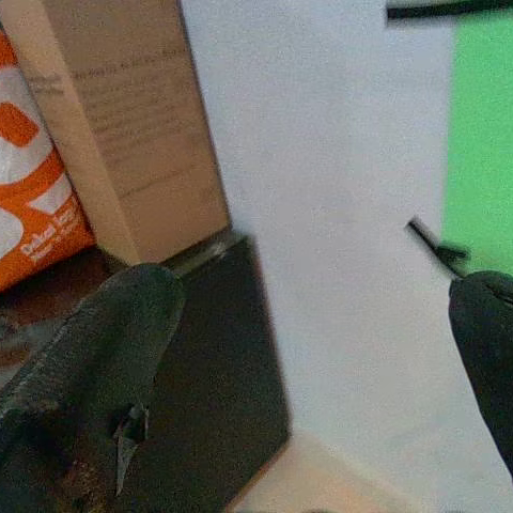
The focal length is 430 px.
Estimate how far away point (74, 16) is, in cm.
45.8
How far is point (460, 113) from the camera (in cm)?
37.5
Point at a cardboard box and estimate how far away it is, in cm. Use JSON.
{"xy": [122, 118], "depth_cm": 51.9}
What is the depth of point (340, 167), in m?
0.495
